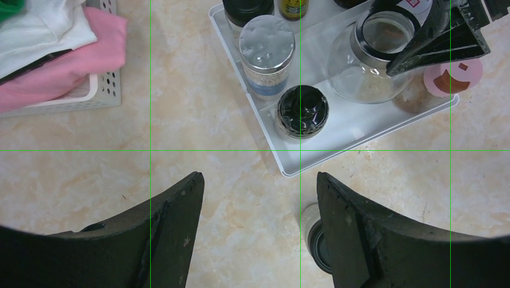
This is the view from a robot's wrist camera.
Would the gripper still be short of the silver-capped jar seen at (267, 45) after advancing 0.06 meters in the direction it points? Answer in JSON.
{"result": true}

